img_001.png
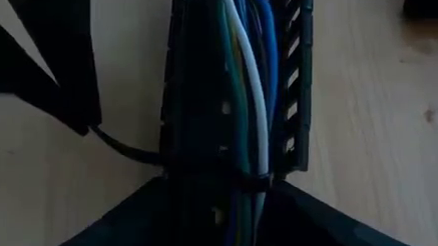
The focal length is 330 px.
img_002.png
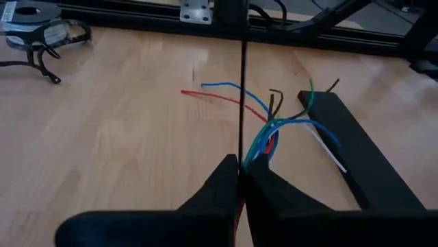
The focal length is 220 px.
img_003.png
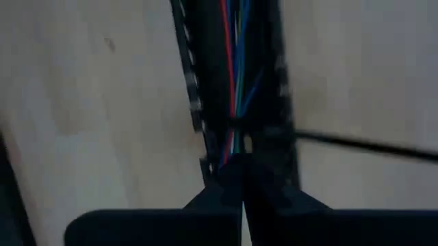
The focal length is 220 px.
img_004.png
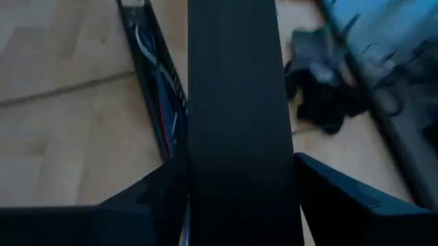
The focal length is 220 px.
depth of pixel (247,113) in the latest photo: 0.101 m.
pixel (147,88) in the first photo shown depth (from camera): 0.141 m.
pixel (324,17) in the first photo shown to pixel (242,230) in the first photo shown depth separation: 0.067 m.
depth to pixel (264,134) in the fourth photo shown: 0.099 m.
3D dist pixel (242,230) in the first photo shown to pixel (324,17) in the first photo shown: 0.112 m.
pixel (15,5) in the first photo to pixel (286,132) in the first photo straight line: 0.084 m.
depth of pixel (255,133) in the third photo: 0.152 m.
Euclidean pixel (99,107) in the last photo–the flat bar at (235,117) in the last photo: 0.281 m.
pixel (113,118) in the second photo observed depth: 0.212 m.
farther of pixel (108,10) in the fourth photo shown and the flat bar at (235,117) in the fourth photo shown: Pixel (108,10) in the fourth photo shown.
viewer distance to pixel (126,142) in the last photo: 0.302 m.
